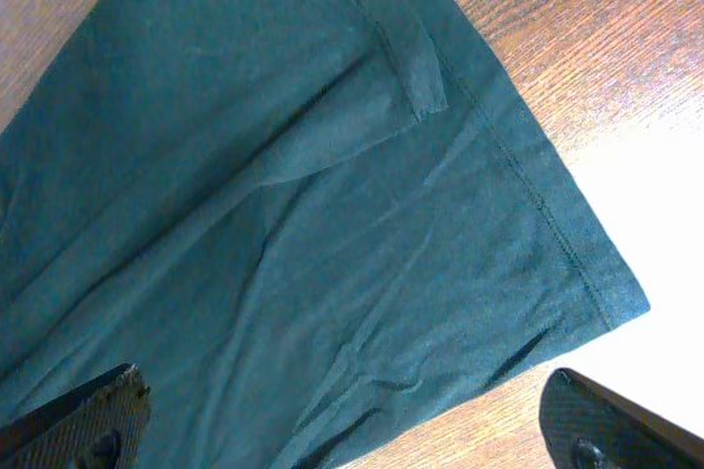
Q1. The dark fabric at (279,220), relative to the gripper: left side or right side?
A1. I'd say left.

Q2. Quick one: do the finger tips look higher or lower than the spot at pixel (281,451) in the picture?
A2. In the picture, the finger tips appear higher than the spot at pixel (281,451).

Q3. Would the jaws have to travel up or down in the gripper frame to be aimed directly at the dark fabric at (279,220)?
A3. The gripper should go down.

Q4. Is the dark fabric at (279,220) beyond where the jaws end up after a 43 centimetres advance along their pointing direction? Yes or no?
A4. no

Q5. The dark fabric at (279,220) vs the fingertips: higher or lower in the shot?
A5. In the shot, the dark fabric at (279,220) appears higher than the fingertips.

